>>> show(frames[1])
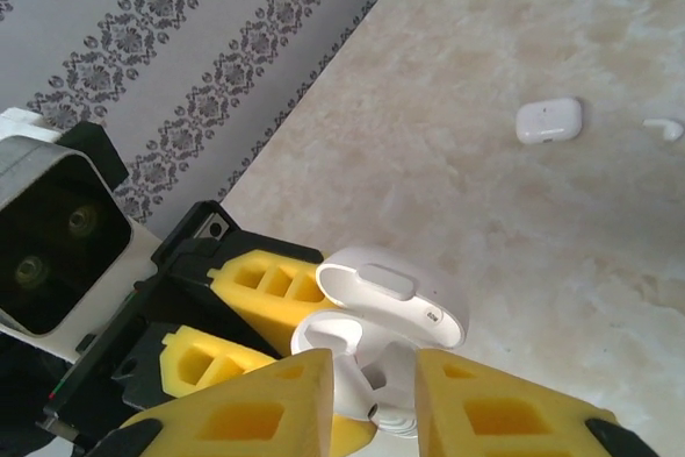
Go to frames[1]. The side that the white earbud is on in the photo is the right.
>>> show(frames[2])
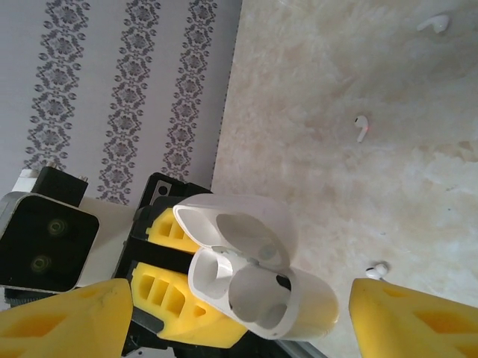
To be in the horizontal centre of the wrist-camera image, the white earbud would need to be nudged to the left.
